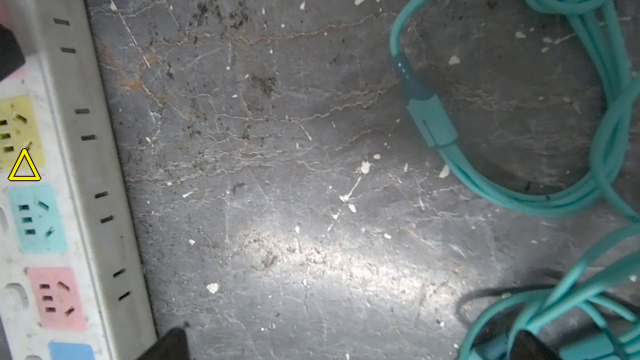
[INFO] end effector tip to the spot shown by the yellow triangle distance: 19 cm
